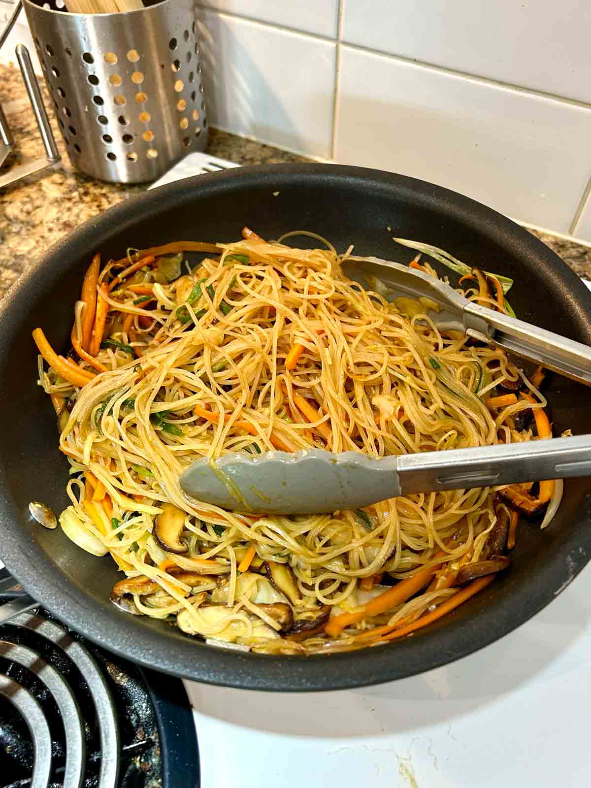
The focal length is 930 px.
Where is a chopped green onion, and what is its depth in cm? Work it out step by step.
Position in the image: (451, 260)
Opposite edges: (394, 238), (510, 285)
Apparent size = √((510 − 394)² + (285 − 238)²) = 125 px
Real size ≈ 7.1 cm
Depth = focal length × real size ÷ apparent size = 930 × 7.1 ÷ 125 = 52.8 cm
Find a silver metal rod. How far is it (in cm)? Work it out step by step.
Position in the image: (37, 102)
Opposite edges: (19, 44), (55, 161)
Apparent size = √((55 − 19)² + (161 − 44)²) = 122 px
Real size ≈ 8.0 cm
Depth = focal length × real size ÷ apparent size = 930 × 8.0 ÷ 122 = 61.0 cm
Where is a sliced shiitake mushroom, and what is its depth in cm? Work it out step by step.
Position in the image: (224, 626)
Opposite edges: (177, 617), (279, 636)
Apparent size = √((279 − 177)² + (636 − 617)²) = 104 px
Real size ≈ 4.9 cm
Depth = focal length × real size ÷ apparent size = 930 × 4.9 ÷ 104 = 43.8 cm
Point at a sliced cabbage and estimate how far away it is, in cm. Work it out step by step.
Position in the image: (81, 533)
Opposite edges: (61, 512), (102, 555)
Apparent size = √((102 − 61)² + (555 − 512)²) = 59 px
Real size ≈ 2.8 cm
Depth = focal length × real size ÷ apparent size = 930 × 2.8 ÷ 59 = 44.1 cm
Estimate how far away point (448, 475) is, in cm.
39.9
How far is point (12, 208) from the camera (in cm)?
63.7
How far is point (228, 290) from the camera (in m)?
0.518
